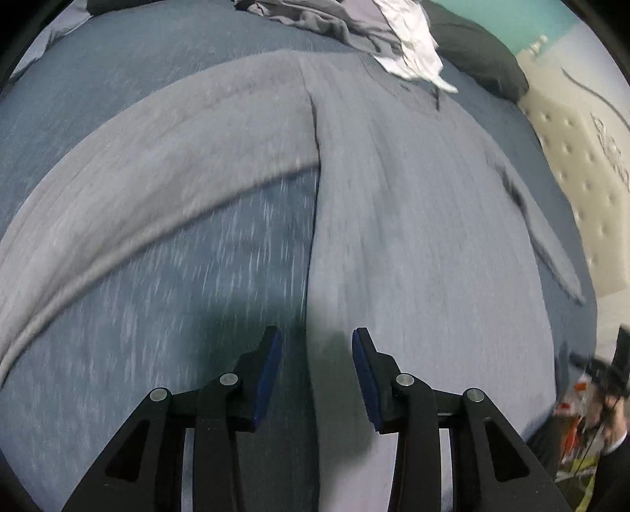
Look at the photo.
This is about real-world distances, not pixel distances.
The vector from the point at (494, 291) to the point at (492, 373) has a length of 85 millimeters.
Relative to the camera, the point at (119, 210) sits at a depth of 106 millimeters.
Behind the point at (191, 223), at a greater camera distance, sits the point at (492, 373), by 40 millimeters.
